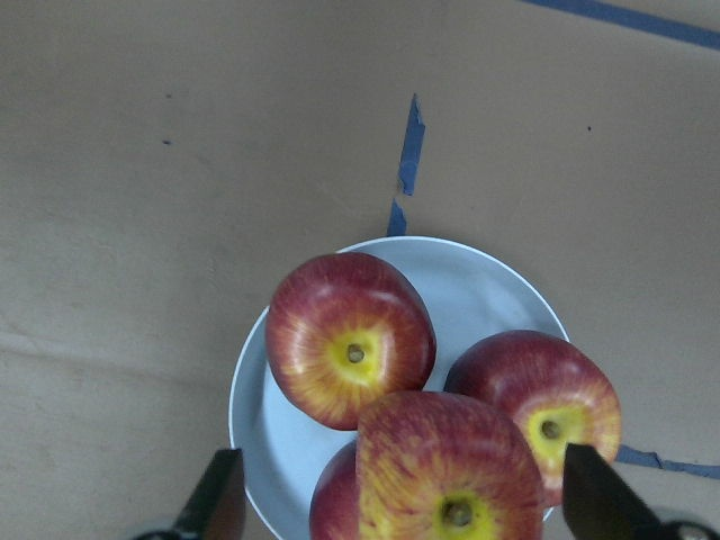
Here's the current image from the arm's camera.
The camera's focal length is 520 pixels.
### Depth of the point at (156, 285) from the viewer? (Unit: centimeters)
27.3 centimeters

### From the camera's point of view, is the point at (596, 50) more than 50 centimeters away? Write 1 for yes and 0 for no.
0

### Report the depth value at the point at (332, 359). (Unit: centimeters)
20.7 centimeters

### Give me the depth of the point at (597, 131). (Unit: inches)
11.0 inches

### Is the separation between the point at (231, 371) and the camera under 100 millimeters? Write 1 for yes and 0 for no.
0

